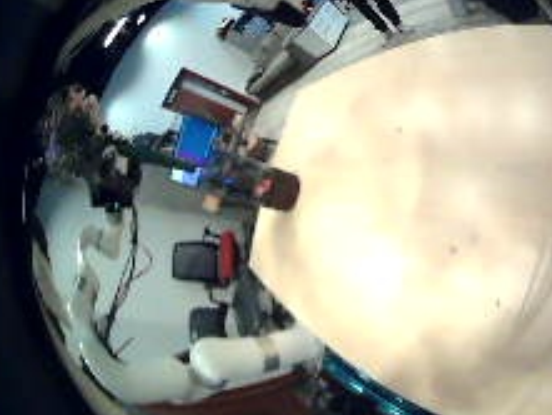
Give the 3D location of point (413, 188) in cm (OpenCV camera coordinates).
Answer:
(21.4, -3.0, 24.1)

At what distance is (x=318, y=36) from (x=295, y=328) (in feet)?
9.817

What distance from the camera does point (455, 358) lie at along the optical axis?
130mm

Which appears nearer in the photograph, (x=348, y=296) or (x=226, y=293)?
(x=348, y=296)

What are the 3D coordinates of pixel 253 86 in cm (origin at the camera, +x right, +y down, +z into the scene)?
(-62.2, -231.5, 347.1)

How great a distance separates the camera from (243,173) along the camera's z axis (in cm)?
48.6

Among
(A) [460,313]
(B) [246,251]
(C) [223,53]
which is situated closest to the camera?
(A) [460,313]

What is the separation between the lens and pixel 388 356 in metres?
0.227

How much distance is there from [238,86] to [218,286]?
146.42 inches

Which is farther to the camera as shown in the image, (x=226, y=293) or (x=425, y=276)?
(x=226, y=293)

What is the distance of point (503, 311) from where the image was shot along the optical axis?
0.298 ft

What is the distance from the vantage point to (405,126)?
10.61 inches

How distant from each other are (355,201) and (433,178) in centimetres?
16.3

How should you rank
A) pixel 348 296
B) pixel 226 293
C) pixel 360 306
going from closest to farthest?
pixel 360 306 < pixel 348 296 < pixel 226 293

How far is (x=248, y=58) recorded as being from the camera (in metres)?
3.678

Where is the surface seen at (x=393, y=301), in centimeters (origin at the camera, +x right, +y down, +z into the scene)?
(17.4, 15.8, 24.2)

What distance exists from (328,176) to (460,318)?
1.310 feet

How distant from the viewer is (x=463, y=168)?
6.64 inches

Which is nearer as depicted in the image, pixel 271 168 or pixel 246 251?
pixel 271 168

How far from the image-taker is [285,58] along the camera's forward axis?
2524mm

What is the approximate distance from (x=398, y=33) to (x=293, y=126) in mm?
1794

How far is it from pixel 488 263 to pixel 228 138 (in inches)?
77.65

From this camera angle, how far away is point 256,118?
13.576 ft
